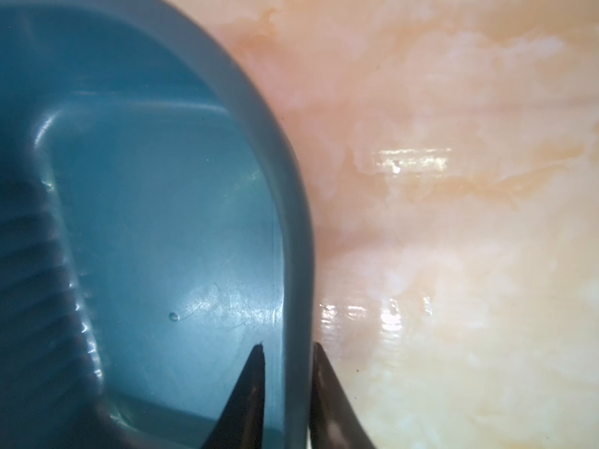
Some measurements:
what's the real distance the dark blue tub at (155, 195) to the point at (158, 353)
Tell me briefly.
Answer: Somewhere around 0.097 m.
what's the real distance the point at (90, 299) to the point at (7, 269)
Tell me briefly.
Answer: Somewhere around 0.040 m.
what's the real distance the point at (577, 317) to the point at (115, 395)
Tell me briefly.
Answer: Somewhere around 0.261 m.
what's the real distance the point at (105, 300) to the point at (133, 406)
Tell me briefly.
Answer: Somewhere around 0.081 m.
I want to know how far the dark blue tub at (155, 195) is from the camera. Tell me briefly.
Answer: Maybe 0.116 m.
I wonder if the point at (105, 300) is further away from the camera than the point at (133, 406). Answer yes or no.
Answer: No
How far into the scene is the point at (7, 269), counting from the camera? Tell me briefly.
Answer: Looks like 0.120 m.
